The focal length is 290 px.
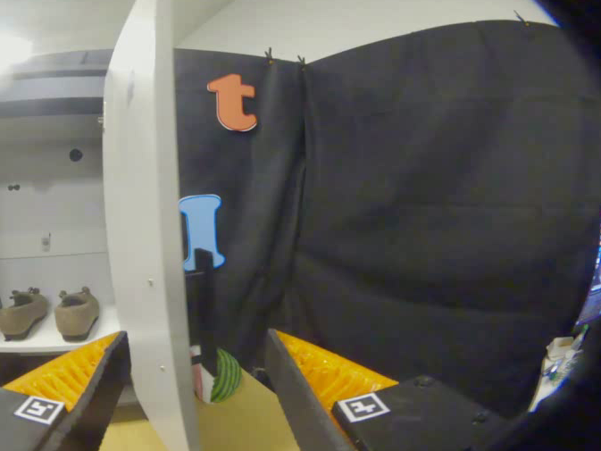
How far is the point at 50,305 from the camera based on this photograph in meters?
0.539

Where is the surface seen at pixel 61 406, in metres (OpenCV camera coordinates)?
(-0.065, 0.067, 0.049)

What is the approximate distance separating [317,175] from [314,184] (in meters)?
0.040

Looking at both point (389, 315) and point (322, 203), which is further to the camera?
point (322, 203)

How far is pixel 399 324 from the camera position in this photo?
2.941 feet

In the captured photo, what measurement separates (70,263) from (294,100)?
1045 millimetres

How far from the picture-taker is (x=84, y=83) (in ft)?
1.259

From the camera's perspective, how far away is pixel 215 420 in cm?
58.8

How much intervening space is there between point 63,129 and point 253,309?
99.5 centimetres

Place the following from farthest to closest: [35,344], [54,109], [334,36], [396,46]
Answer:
[334,36]
[396,46]
[54,109]
[35,344]

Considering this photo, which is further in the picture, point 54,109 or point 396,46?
point 396,46

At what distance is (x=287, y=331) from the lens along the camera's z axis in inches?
47.66

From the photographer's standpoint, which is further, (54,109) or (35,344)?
(54,109)

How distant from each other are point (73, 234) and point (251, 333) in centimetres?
83.6

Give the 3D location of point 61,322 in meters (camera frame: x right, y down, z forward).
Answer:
(-0.437, 0.227, 0.392)

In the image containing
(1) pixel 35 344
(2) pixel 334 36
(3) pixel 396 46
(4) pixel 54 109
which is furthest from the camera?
(2) pixel 334 36

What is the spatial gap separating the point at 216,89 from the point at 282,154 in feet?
1.220

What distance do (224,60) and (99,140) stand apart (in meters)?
0.649

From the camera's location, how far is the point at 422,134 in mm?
840

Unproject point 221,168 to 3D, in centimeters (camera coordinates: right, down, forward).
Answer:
(-27.0, -23.0, 97.5)

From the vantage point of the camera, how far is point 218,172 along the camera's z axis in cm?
97.2

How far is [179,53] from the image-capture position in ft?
2.867

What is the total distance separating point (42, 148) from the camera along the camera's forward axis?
522 mm
